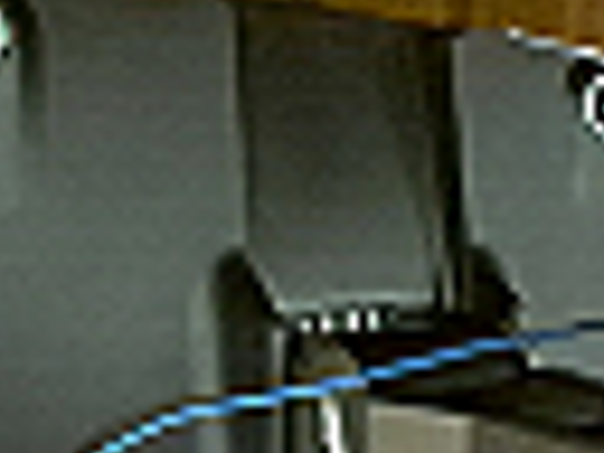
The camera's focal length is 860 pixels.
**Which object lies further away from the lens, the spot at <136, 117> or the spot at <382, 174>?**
the spot at <382, 174>

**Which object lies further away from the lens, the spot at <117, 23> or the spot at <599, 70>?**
the spot at <599, 70>

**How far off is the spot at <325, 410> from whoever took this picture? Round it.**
51 cm

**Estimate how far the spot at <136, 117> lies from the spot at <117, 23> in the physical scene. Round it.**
6 cm

